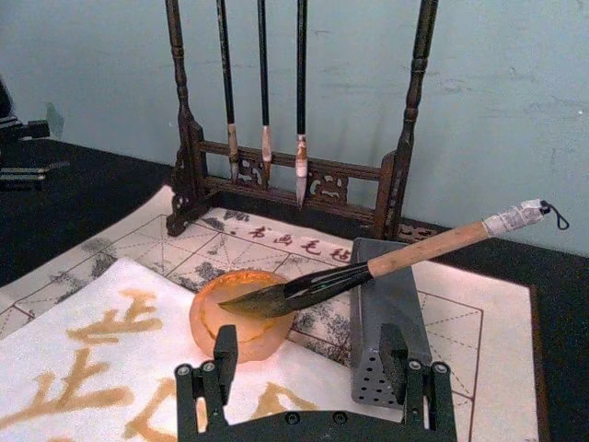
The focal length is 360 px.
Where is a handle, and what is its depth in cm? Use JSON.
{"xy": [526, 214], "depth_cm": 21.5}
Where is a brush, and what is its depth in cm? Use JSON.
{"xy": [307, 290], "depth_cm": 26.8}
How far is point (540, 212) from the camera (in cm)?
21.2
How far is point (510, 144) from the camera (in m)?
0.393
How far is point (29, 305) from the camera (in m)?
0.349
